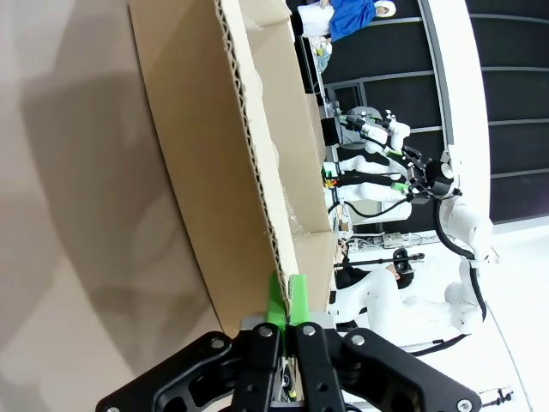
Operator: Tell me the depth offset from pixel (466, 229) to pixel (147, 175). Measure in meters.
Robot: -0.457 meters
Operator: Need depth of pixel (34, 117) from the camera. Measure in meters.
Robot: 0.130 meters
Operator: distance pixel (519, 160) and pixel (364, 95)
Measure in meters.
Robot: 2.863 meters
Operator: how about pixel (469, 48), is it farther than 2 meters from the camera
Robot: yep
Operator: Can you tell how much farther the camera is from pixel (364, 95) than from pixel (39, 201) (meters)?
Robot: 4.224 meters
